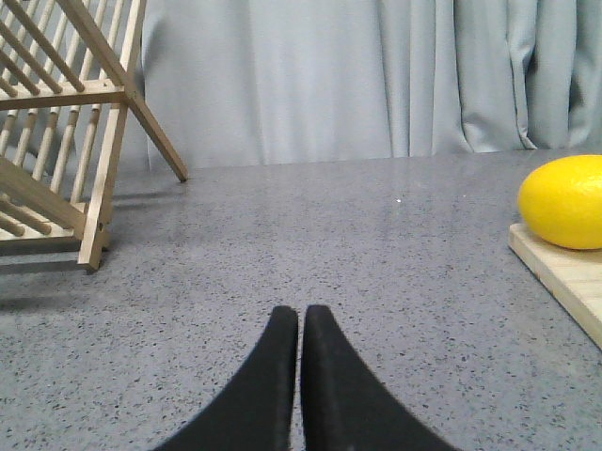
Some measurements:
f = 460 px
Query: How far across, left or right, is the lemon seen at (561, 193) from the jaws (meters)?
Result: right by 0.175 m
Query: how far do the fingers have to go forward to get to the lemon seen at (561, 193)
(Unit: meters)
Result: 0.195 m
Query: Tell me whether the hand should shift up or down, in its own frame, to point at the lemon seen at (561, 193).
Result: down
